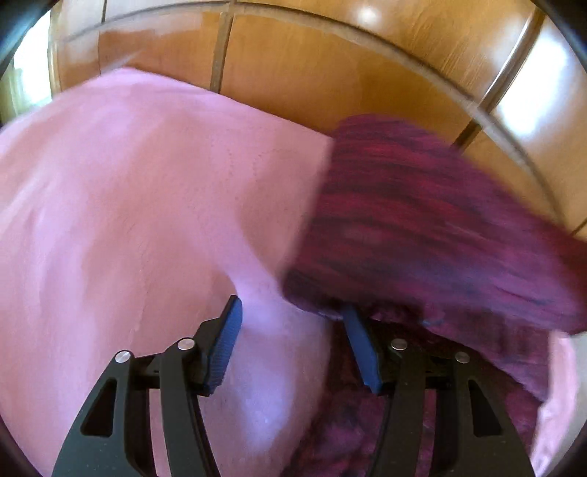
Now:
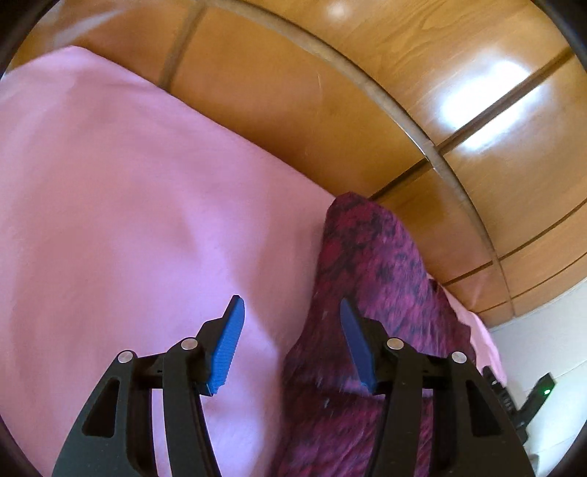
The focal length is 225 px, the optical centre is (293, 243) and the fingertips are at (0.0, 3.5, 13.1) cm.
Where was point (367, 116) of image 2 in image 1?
[404, 82]
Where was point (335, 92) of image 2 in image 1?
[369, 66]
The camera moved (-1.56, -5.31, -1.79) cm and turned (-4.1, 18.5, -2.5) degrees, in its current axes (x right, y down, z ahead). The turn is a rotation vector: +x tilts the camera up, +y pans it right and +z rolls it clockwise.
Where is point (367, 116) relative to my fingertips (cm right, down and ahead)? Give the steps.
Same point in image 1: (404, 82)
Lens distortion: too large to triangulate
Depth by eye ≈ 25.9 cm
Right of the camera ≈ 10.1 cm
Down from the camera ≈ -17.4 cm
Offset = (right, down, depth) − fingertips = (10.1, -17.4, 25.9) − (0.0, 3.5, 13.1) = (10.1, -20.9, 12.8) cm
Is that point where the fingertips would close? no
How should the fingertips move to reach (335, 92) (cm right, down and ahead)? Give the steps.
Same point in image 1: (369, 66)
Lens distortion: too large to triangulate
Depth by eye ≈ 24.2 cm
Right of the camera ≈ 5.5 cm
Down from the camera ≈ -19.7 cm
Offset = (right, down, depth) − fingertips = (5.5, -19.7, 24.2) − (0.0, 3.5, 13.1) = (5.5, -23.2, 11.1) cm
Is that point where the fingertips would close? no
